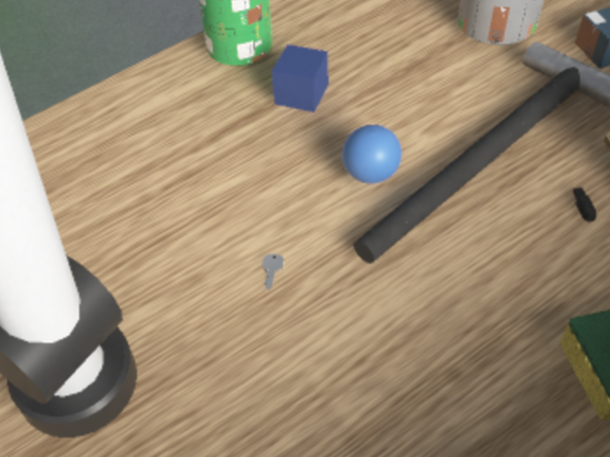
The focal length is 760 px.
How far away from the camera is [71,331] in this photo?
1.751 feet

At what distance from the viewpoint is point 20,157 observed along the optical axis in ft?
1.27

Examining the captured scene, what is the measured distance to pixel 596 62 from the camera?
0.86 m

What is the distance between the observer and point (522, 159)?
30.68 inches

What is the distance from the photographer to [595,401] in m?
0.60

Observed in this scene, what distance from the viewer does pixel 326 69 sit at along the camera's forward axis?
32.95 inches

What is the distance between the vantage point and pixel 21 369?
508 millimetres
